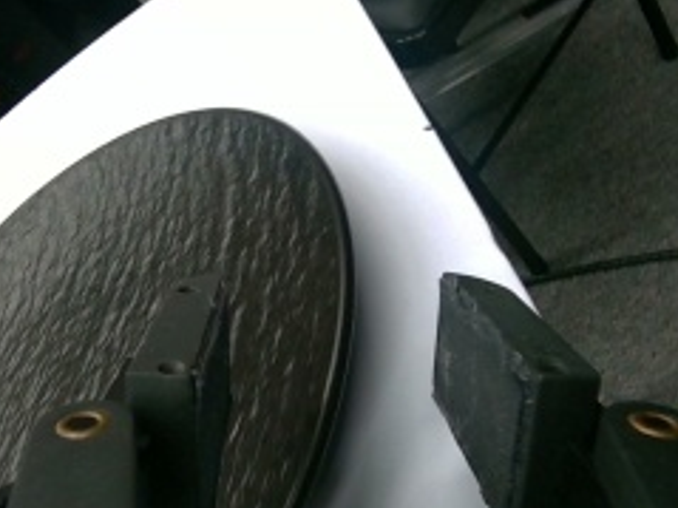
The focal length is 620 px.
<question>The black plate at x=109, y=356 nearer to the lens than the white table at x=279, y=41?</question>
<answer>yes</answer>
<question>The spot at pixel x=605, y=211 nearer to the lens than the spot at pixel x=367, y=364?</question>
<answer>no</answer>
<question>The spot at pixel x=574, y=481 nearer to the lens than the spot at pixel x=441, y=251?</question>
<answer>yes</answer>
